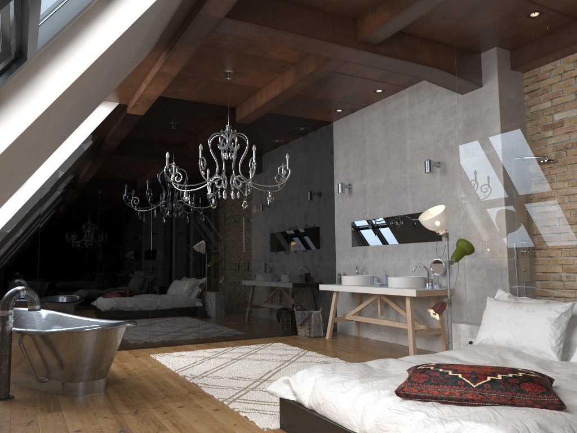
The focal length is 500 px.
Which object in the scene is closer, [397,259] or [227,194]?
[397,259]

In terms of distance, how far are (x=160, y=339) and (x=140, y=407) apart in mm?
2840

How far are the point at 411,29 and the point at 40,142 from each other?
3570 mm

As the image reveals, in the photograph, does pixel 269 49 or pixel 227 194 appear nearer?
pixel 269 49

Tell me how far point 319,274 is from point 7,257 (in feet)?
14.0

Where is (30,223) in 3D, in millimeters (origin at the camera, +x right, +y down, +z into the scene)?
(-3059, 84, 5929)

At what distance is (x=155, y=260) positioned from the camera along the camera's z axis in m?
6.58

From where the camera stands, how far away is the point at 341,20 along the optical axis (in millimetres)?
4660

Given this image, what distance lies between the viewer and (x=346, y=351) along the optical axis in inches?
239

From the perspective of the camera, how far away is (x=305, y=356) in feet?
18.8

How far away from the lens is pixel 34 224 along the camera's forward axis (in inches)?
234

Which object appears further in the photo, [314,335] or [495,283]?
[314,335]

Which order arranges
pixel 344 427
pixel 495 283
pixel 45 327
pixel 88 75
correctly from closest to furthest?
pixel 344 427 < pixel 88 75 < pixel 495 283 < pixel 45 327

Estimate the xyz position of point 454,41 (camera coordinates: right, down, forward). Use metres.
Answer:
(1.74, -1.83, 5.24)

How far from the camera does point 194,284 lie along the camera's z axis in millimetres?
6811

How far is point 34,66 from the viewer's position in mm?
2607

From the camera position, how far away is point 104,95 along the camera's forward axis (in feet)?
14.4

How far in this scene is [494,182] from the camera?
4.58 m

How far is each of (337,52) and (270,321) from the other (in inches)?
160

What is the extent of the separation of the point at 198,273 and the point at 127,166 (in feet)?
5.58

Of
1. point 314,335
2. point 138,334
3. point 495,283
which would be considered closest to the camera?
point 495,283

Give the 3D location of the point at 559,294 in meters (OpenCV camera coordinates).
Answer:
(2.16, 0.62, 3.99)

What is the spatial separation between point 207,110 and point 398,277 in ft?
11.6
